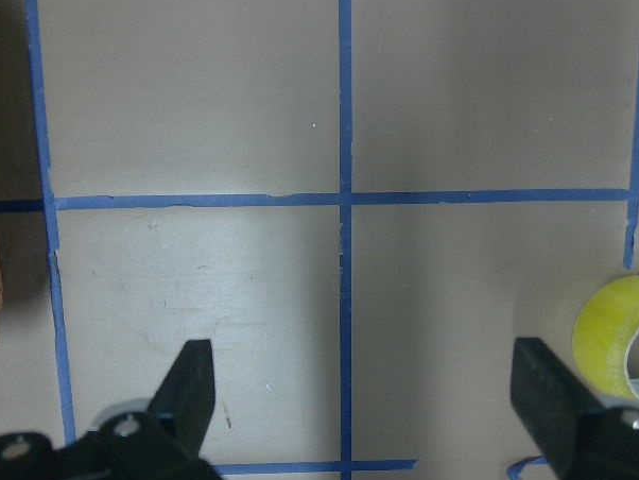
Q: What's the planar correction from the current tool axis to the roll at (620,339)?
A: The gripper should go 20.9 centimetres right and 8.9 centimetres down.
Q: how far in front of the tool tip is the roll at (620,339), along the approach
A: Looks like 21.1 centimetres.
